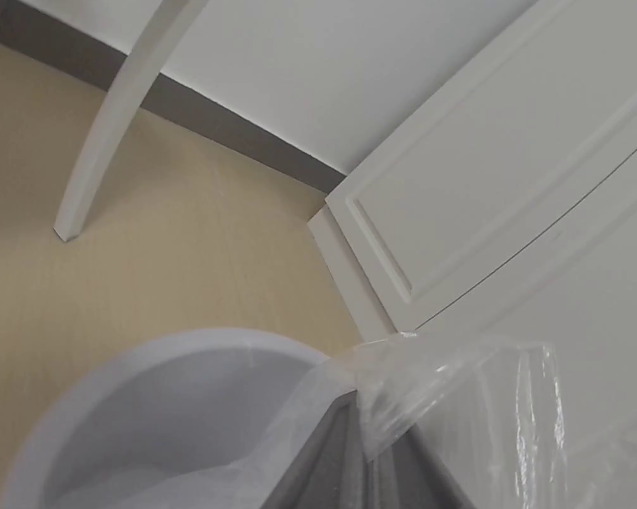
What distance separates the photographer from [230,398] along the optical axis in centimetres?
18.8

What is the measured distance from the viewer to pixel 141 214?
485 mm

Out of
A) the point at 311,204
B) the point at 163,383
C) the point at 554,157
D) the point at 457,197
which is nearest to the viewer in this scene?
the point at 163,383

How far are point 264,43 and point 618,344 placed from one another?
2.899ft

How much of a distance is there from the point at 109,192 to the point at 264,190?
0.415 m

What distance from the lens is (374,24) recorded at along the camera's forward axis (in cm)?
66.5

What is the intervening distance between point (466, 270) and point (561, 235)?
0.587 ft

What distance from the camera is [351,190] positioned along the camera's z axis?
770mm

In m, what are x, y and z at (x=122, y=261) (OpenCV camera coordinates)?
(-0.265, 0.012, 0.412)

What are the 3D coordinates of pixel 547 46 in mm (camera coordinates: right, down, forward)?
(461, -427, 487)

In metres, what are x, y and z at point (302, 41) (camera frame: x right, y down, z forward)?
(-0.048, -0.484, 0.656)

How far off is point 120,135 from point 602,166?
0.692m

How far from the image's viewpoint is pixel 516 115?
52.4cm

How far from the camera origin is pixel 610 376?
0.363 meters

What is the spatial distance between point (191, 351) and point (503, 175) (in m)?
0.587

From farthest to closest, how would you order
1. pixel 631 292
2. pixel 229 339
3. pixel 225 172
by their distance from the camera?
pixel 225 172
pixel 631 292
pixel 229 339

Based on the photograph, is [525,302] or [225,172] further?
[225,172]

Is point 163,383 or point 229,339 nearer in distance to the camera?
point 163,383

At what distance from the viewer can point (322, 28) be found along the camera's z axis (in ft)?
2.106

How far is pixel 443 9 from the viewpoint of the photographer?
0.664 meters

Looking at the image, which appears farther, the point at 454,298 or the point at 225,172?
the point at 225,172

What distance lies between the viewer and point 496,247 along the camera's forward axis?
0.523 m

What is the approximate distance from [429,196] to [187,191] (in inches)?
18.81
